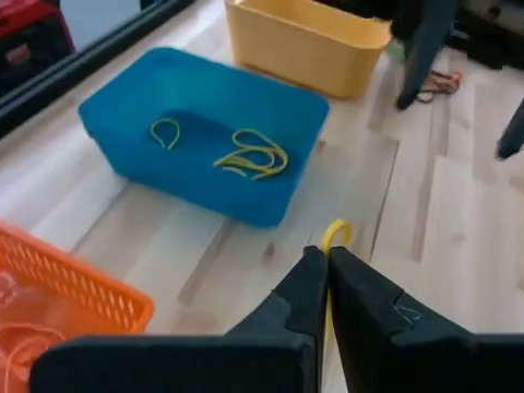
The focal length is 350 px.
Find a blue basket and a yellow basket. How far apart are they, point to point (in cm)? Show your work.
Blue basket: pixel (221, 99), depth ≈ 36.5 cm
Yellow basket: pixel (300, 39), depth ≈ 39.5 cm
Difference across the image ≈ 11.3 cm
Depth difference = 39.5 - 36.5 = 3.0 cm
Total distance = √(difference across the image² + depth difference²) = √(11.3² + 3.0²) = 11.7 cm
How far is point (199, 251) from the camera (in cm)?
29.0
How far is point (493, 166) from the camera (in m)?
0.41
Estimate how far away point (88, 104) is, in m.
0.28
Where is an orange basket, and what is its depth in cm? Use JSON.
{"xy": [16, 284], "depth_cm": 24.8}
